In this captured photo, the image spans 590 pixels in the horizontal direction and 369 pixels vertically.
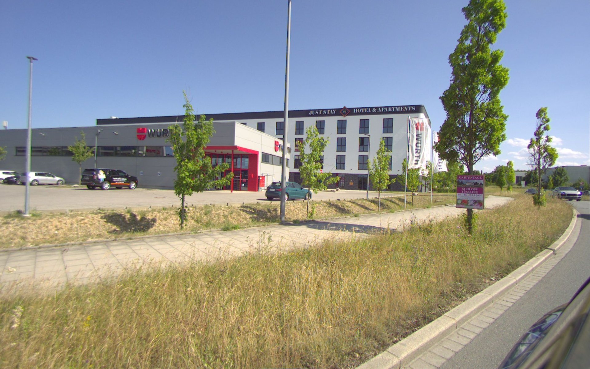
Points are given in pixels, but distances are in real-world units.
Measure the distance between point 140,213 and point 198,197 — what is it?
8224mm

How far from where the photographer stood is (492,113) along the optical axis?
7782 millimetres

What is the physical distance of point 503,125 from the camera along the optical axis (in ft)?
25.6

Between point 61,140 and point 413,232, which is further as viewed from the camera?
point 61,140

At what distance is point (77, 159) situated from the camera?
31.5 metres

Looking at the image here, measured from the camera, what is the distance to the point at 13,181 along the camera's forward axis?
33.6m

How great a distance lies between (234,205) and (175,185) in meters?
6.94

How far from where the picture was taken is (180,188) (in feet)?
37.6

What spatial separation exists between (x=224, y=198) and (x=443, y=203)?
14.7 meters

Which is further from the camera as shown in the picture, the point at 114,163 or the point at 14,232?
the point at 114,163

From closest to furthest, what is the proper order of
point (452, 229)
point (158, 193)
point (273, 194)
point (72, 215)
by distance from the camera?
point (452, 229) → point (72, 215) → point (273, 194) → point (158, 193)

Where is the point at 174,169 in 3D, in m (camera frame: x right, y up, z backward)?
(-4.35, 0.41, -11.34)

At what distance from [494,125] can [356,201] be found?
1865 centimetres

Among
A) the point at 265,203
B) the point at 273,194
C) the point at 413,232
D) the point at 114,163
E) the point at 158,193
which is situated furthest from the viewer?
the point at 114,163

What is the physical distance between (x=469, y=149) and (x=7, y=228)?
15.2 meters

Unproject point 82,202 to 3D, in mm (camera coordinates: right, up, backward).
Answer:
(-11461, -1124, -16739)

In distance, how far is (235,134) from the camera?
1173 inches

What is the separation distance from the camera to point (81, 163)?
119 feet

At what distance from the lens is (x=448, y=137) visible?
8696 millimetres

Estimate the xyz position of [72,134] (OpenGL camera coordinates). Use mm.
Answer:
(-26352, 5358, -36883)

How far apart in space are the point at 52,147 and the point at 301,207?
35860 mm

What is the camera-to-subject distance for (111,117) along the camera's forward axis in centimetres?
7606

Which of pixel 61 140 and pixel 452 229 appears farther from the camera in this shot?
pixel 61 140
